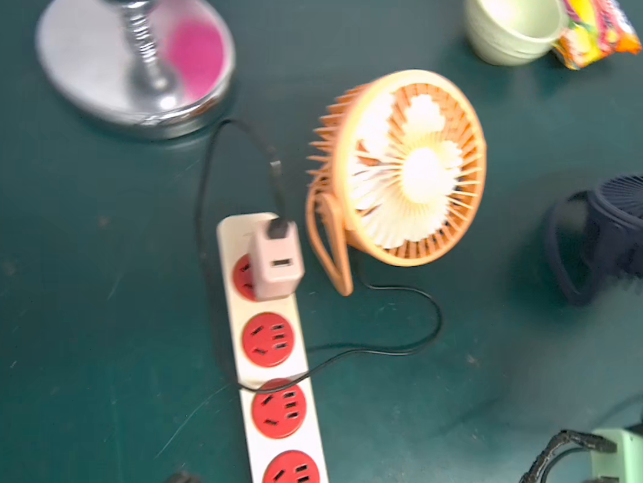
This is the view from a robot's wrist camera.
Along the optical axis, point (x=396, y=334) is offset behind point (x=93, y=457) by 0.052 m.
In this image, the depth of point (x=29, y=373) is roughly 0.288 m.
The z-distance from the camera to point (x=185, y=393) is 0.291 m.
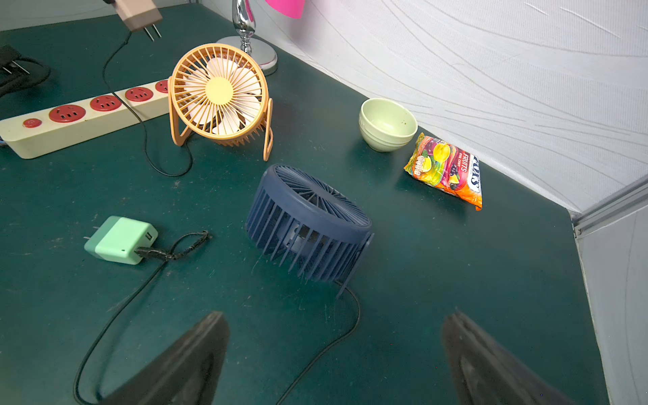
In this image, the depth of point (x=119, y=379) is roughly 0.205 m.
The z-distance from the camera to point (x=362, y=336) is 0.271 m.
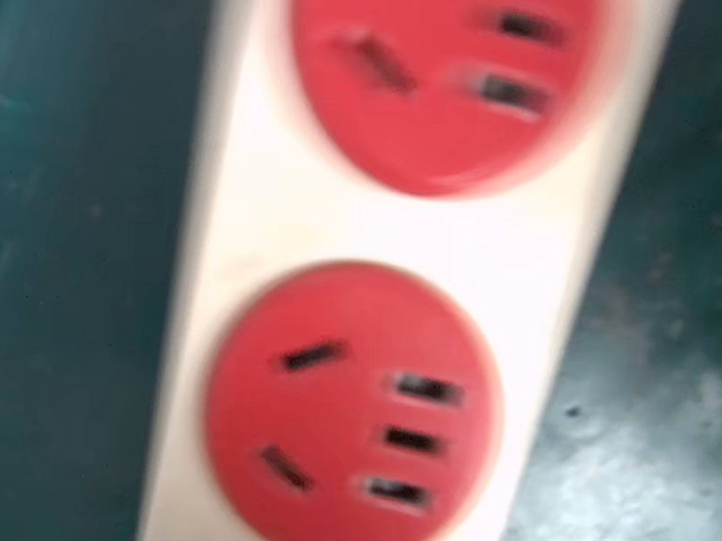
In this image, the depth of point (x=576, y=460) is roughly 0.108 m.
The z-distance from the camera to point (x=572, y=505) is 0.109 m.
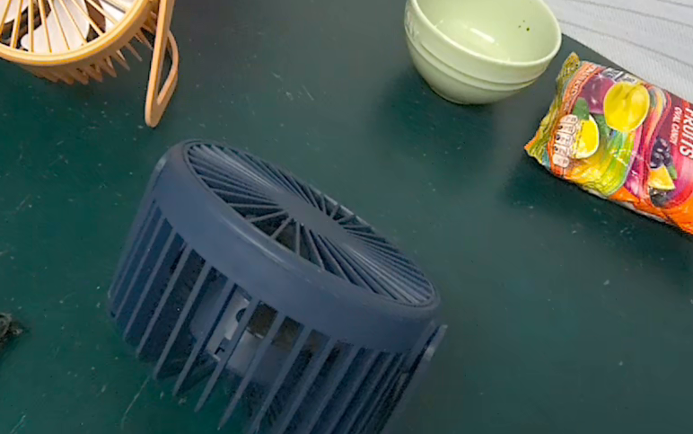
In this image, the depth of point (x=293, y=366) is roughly 0.221 m.
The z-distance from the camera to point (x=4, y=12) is 0.334 m.
